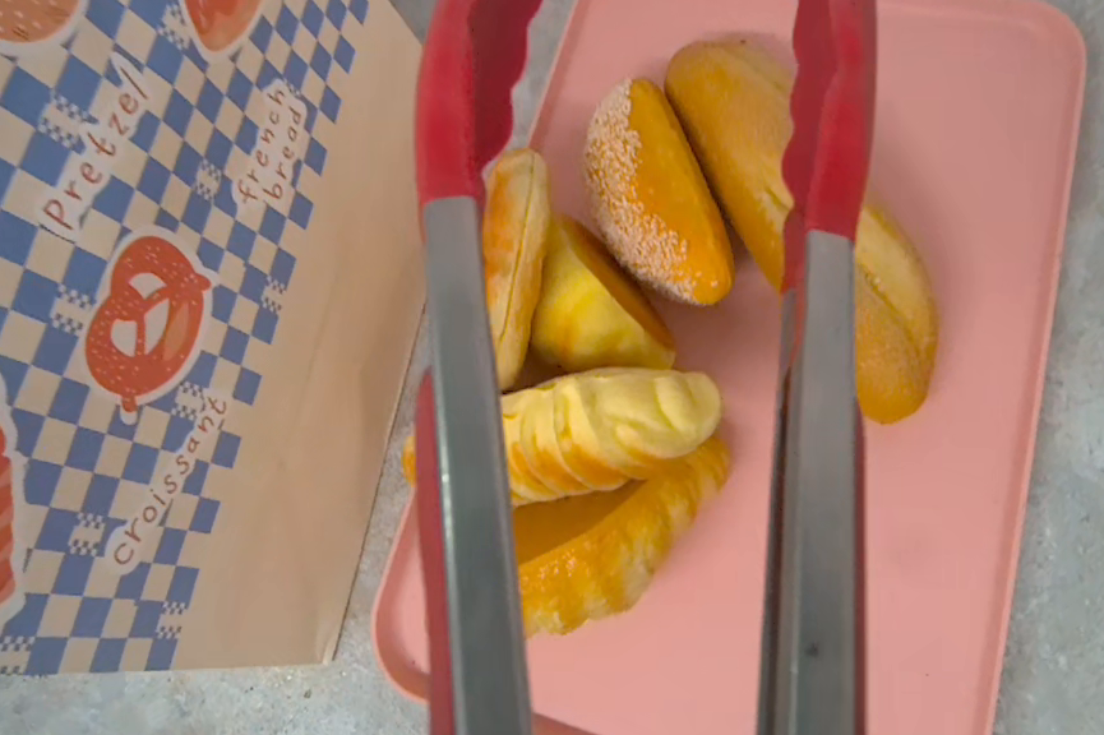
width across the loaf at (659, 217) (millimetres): 52
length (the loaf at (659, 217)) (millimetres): 101
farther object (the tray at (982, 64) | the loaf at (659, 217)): tray
